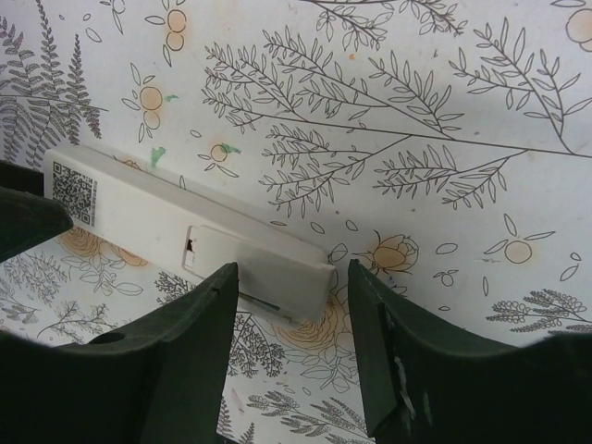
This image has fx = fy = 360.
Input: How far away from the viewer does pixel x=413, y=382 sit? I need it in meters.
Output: 0.07 meters
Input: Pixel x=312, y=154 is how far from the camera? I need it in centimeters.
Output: 15 centimeters
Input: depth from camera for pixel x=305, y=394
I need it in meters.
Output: 0.20 meters
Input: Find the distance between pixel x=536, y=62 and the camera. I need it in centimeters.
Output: 12 centimeters
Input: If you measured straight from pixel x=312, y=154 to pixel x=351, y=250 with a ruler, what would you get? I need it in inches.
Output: 2 inches
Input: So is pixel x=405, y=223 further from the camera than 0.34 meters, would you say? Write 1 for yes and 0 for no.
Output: 0
